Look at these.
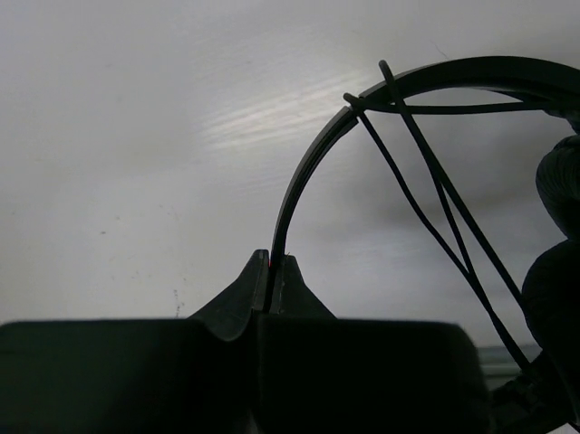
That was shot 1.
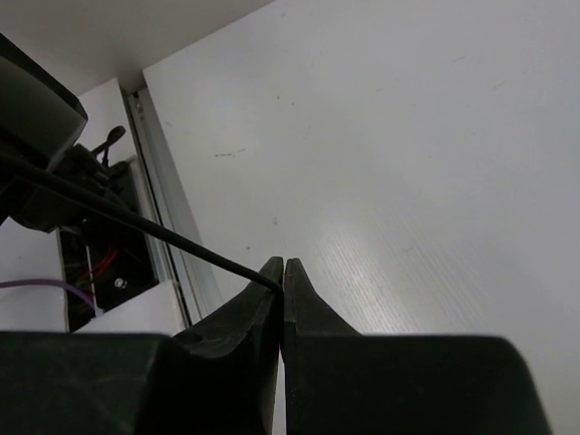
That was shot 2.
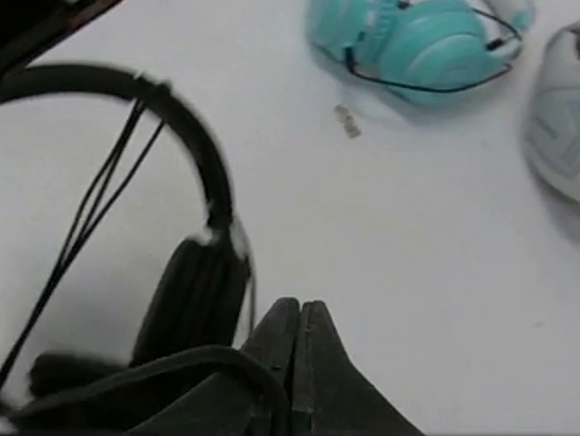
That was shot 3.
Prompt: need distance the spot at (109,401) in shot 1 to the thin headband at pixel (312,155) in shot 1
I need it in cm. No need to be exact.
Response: about 10 centimetres

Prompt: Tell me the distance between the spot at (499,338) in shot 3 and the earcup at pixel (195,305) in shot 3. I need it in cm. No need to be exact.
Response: about 26 centimetres

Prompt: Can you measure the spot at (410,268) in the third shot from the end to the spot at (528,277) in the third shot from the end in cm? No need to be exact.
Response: about 11 centimetres

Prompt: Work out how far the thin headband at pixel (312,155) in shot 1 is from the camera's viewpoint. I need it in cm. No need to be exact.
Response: about 12 centimetres

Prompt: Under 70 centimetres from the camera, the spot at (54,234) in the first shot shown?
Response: yes

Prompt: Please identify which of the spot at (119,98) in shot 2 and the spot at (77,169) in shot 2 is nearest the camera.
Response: the spot at (77,169) in shot 2

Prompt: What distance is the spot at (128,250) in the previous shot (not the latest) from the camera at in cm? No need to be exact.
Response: about 45 centimetres

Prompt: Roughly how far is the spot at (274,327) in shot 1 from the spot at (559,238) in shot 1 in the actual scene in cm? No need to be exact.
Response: about 28 centimetres

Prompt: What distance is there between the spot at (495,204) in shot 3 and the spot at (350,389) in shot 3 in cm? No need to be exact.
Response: about 45 centimetres

